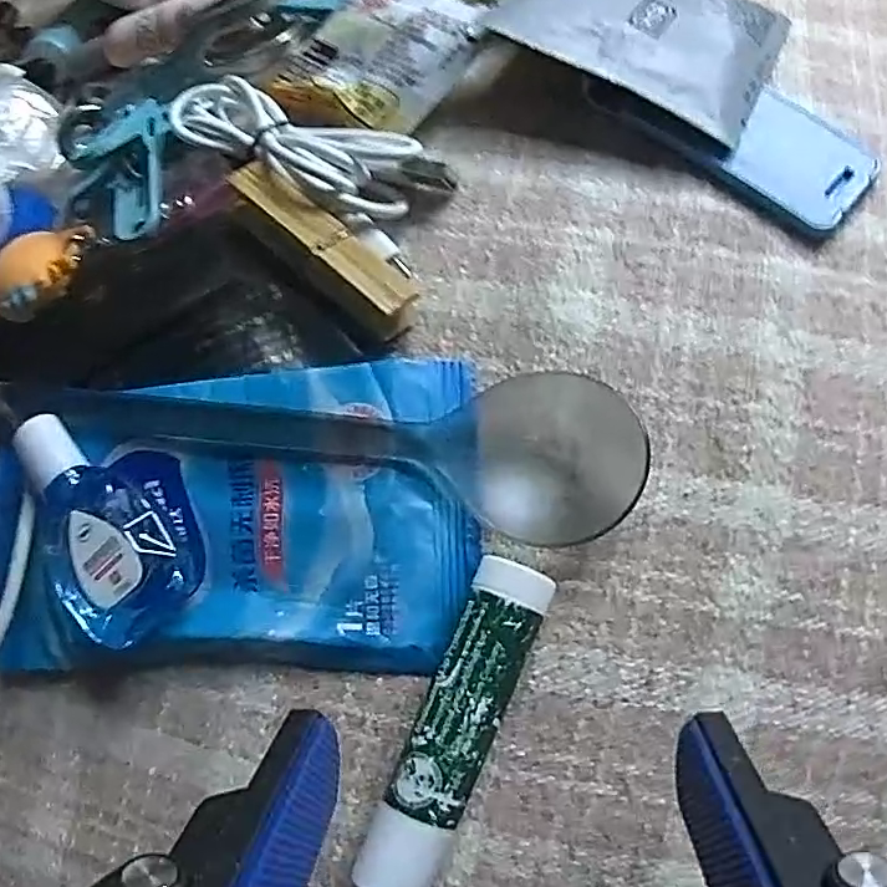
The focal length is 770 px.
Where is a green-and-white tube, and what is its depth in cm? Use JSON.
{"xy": [460, 732], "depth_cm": 13.6}
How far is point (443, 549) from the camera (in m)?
0.152
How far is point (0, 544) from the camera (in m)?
0.154
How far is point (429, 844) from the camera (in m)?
0.132
